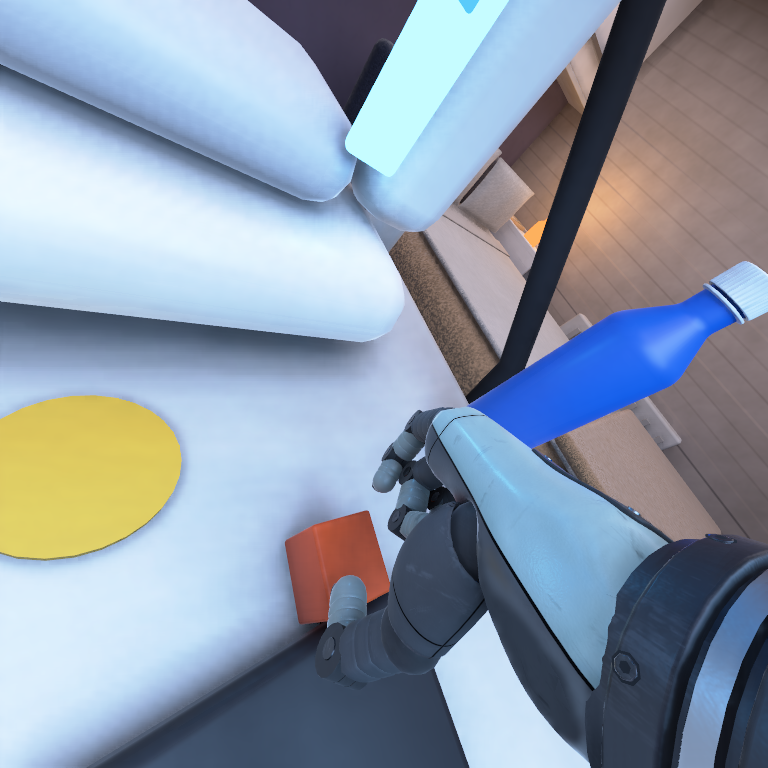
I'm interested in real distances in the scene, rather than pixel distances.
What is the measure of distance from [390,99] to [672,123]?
327.6cm

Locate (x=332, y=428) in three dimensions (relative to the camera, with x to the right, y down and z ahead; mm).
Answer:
(-43, 37, 264)

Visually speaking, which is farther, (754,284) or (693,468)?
(693,468)

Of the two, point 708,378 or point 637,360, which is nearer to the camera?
point 637,360

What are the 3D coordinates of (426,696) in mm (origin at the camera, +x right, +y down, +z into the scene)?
(24, 174, 176)

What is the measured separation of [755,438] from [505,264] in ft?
6.078

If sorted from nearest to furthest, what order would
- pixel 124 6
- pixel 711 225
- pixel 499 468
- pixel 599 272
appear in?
pixel 499 468, pixel 124 6, pixel 711 225, pixel 599 272

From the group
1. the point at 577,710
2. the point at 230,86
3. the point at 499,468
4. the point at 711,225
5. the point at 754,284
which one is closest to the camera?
the point at 577,710

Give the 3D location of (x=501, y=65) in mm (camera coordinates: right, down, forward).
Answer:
(75, -204, 202)

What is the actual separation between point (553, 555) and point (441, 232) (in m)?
1.755

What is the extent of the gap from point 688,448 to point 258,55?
296.4cm

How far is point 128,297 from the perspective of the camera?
156 millimetres

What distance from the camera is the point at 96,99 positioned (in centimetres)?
14.2

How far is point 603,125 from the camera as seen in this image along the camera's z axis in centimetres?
30.6

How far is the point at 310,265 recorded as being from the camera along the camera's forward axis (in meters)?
0.204

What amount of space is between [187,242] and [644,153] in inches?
131.08

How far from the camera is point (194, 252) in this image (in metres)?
0.160

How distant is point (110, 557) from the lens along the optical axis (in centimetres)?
14.7

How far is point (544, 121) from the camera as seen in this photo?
8.914ft

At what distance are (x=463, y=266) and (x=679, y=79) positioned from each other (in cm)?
232.2

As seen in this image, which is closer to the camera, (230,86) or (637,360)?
(230,86)

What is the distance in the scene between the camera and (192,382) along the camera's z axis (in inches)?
8.41

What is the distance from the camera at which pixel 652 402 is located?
2205 millimetres
